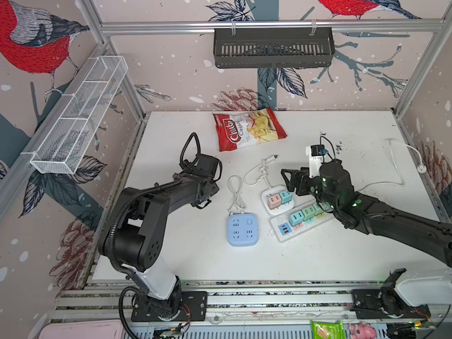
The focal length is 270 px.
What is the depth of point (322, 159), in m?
0.74
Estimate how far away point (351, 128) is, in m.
1.17
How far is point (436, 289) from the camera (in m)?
0.53
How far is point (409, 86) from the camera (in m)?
1.14
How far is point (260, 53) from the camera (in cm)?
106.7
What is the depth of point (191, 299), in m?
0.76
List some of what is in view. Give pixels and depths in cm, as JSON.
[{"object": "green charger plug", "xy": [307, 213], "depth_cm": 84.9}, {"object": "pink charger plug", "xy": [274, 202], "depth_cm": 87.5}, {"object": "white socket cable with plug", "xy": [273, 157], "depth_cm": 104.6}, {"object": "pink pig toy", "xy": [366, 332], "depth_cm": 68.5}, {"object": "white power strip cable", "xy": [421, 168], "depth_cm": 101.8}, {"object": "white coiled cable", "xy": [235, 183], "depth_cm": 100.1}]
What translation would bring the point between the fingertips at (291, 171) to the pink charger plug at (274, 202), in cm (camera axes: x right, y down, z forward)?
-5.2, 10.6, 2.9
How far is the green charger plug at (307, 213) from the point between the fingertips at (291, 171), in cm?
14.3
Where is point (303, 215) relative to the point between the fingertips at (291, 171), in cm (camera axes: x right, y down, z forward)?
3.7, 13.9, -0.2
